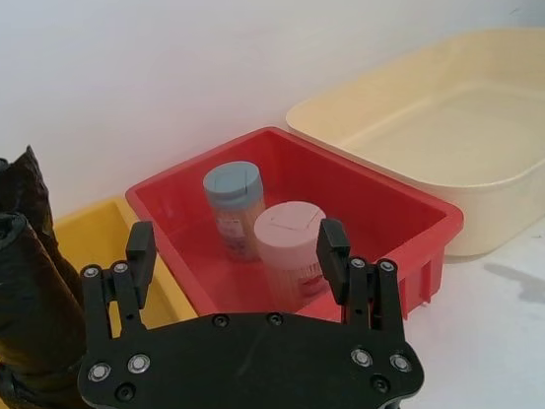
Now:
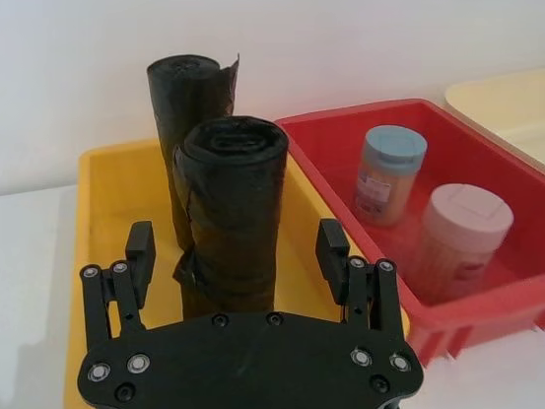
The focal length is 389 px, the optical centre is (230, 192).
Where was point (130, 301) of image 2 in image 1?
on the gripper
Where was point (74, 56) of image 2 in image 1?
out of view
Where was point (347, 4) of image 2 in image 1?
[172, 62]
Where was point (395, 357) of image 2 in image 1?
on the gripper
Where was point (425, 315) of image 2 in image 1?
hidden
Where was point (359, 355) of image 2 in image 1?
on the gripper
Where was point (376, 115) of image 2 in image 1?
[232, 153]
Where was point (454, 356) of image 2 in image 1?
hidden
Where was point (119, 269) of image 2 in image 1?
on the gripper
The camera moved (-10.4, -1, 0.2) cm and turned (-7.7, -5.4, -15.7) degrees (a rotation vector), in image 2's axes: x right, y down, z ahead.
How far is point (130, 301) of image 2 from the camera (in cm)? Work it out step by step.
Same point in image 1: it moves with the camera, so can't triangulate
Depth by eye ≈ 14.2 cm
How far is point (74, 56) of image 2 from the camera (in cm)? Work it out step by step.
Same point in image 1: out of view, so can't triangulate
Depth by eye ≈ 39.2 cm
